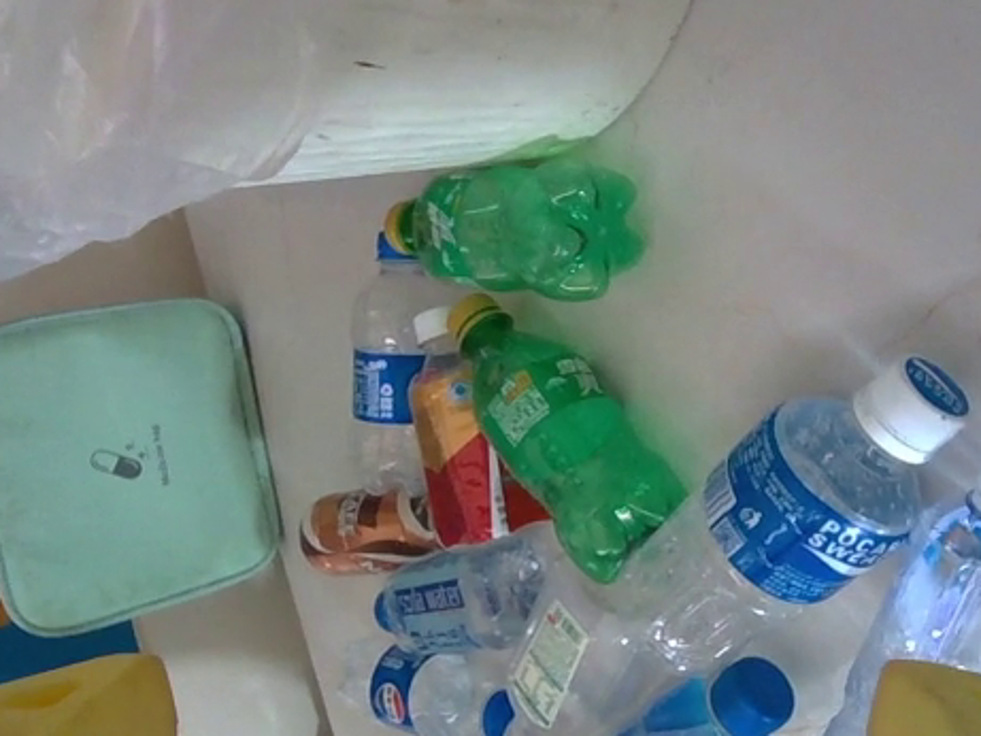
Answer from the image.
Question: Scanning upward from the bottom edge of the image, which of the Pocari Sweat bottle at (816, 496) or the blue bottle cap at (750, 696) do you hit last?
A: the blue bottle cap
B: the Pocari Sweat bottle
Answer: B

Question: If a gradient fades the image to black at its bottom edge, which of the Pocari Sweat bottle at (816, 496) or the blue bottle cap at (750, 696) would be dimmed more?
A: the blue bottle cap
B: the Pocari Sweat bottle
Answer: A

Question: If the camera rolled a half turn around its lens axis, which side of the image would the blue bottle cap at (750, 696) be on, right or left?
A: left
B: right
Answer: A

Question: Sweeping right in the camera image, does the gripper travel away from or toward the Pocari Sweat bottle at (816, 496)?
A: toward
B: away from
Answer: A

